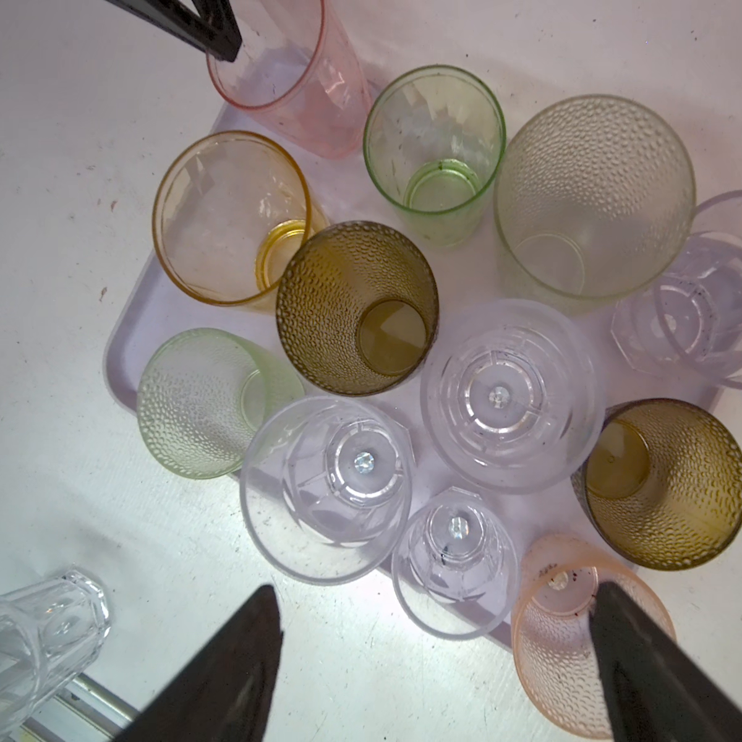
axial distance tip to the tray at pixel (159, 313) (m): 0.232
the tray at pixel (159, 313) left-right offset (m): left 0.208
